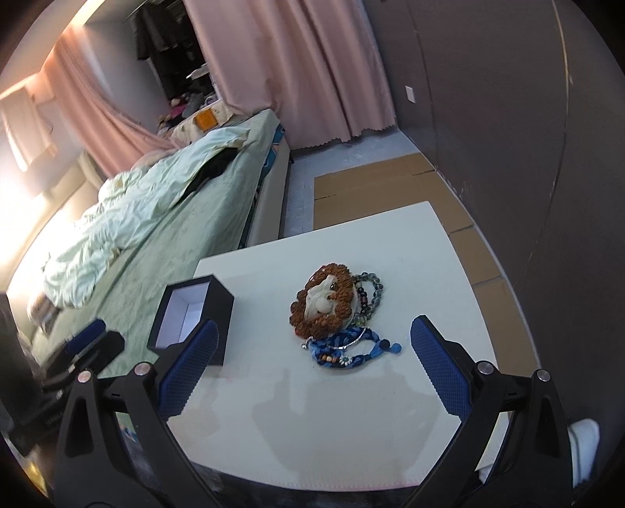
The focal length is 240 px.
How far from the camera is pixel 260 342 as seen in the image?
0.956 feet

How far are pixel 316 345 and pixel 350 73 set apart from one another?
1614 mm

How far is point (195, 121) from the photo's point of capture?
1.518m

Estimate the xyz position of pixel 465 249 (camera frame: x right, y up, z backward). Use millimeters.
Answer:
(565, 4, -762)

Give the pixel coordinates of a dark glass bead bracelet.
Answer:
(369, 291)

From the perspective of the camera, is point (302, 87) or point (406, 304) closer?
point (406, 304)

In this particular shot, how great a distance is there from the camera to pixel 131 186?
3.801 ft

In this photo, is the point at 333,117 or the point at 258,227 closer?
the point at 258,227

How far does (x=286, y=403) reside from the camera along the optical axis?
8.85 inches

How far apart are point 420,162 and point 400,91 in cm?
49.7

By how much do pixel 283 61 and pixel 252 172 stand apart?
928 millimetres

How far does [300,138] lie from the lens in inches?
63.23

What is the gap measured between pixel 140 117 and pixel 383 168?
2.161m

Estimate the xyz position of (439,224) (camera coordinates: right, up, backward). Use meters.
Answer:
(0.183, 0.038, -0.313)

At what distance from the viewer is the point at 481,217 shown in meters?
0.758

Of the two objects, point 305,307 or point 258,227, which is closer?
point 305,307

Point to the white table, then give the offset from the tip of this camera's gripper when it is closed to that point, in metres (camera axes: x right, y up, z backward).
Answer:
(391, 430), offset (0.073, -0.134, -0.042)

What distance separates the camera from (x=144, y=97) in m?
1.577

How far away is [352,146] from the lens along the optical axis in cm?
161.6

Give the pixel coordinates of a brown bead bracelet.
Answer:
(324, 303)
